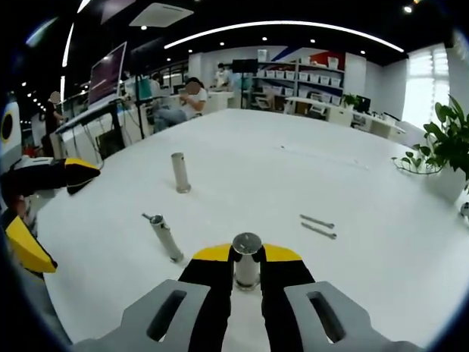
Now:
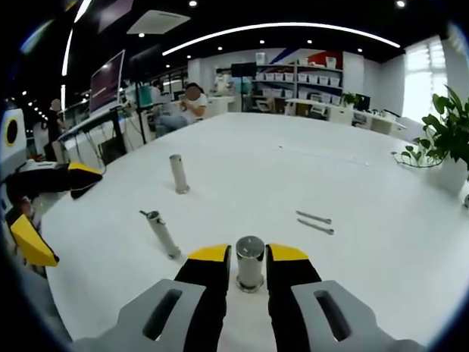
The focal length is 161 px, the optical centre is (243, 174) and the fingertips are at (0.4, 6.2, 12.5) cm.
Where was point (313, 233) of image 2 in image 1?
[316, 238]
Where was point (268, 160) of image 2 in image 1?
[270, 160]
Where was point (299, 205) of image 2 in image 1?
[303, 208]
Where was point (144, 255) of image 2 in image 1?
[145, 257]
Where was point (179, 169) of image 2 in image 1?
[181, 168]
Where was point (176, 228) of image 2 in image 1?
[178, 228]
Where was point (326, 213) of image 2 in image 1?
[329, 217]
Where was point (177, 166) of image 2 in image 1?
[179, 165]
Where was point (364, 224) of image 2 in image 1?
[364, 229]
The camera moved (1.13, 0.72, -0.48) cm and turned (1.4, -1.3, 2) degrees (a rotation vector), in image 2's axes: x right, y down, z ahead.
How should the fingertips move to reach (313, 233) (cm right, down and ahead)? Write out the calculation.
Same point in image 1: (316, 238)
Lens distortion: too large to triangulate
Depth ≈ 17.7 cm
Right of the camera ≈ 8.7 cm
Down from the camera ≈ 7.4 cm
Offset = (right, down, depth) - fingertips = (8.7, 7.4, 17.7) - (0.4, 6.2, 12.5) = (8.3, 1.2, 5.2) cm
If I closed now, would that point be between the fingertips? no
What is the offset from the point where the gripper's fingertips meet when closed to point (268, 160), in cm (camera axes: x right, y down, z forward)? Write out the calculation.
Same point in image 1: (270, 160)
Lens distortion: small
With the camera's turn undone = (270, 160) rotated by (-1.4, 1.3, -2) degrees = (273, 163)
Disparity in x = 273 - 268 = 5 px, too small to triangulate
Depth ≈ 36.4 cm
Right of the camera ≈ 5.8 cm
Down from the camera ≈ -3.1 cm
Offset = (right, down, depth) - fingertips = (5.8, -3.1, 36.4) - (0.4, 6.2, 12.5) = (5.4, -9.3, 23.9) cm
If I closed now, would that point be between the fingertips? no
